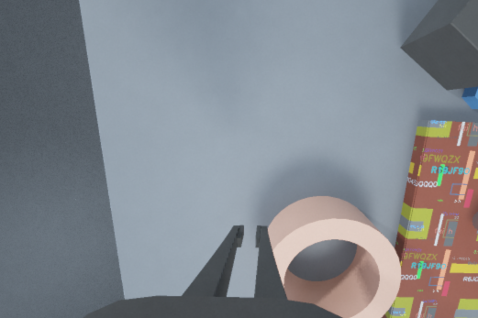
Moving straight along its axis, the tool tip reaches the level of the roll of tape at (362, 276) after 6 cm.
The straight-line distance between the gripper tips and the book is 19 cm.
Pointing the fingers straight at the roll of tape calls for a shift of 10 cm right and 8 cm down.
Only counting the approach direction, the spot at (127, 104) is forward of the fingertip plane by 8 cm.
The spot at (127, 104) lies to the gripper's left.
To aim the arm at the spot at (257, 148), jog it 0 cm right and 4 cm up.
